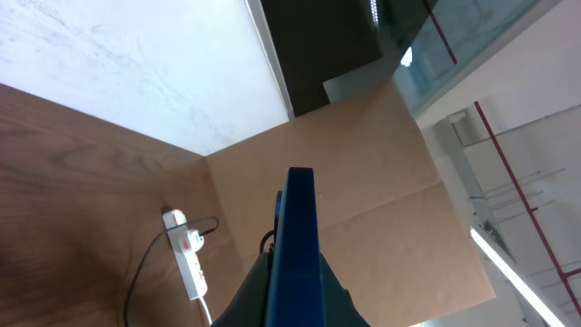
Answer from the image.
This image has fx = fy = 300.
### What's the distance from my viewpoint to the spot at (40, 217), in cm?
It's about 38.5 cm away.

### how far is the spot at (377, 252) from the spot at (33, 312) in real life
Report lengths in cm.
It comes to 90.7 cm.

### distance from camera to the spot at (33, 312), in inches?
I'd say 13.1 in.

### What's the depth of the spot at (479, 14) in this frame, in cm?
225.7 cm or so.

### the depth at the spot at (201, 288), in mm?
About 677 mm.

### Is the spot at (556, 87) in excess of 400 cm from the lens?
no

